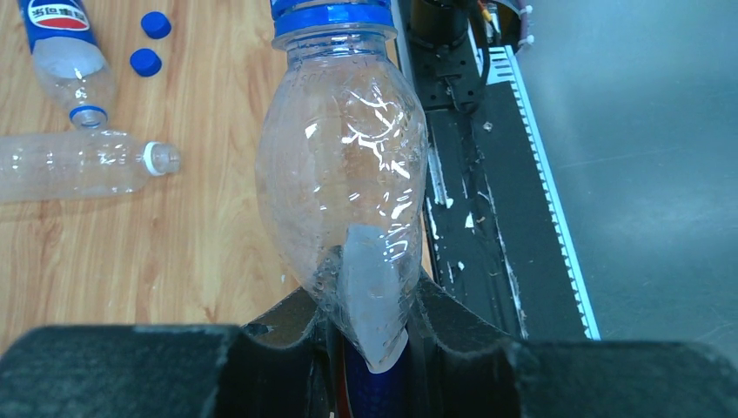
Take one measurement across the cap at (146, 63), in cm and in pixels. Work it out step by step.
Physical size ≈ 3.3 cm
Endpoints: (135, 52), (156, 73)
Size in the image = sqrt((156 - 135)^2 + (73 - 52)^2) = 30 px
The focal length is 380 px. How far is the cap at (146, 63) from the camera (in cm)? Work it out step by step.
Depth = focal length * physical size / size in the image = 380 * 3.3 / 30 = 41.8 cm
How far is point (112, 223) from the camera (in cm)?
36.4
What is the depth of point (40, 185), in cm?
33.4
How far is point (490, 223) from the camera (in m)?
0.360
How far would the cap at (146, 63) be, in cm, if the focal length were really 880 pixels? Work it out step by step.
Depth = focal length * physical size / size in the image = 880 * 3.3 / 30 = 96.8 cm
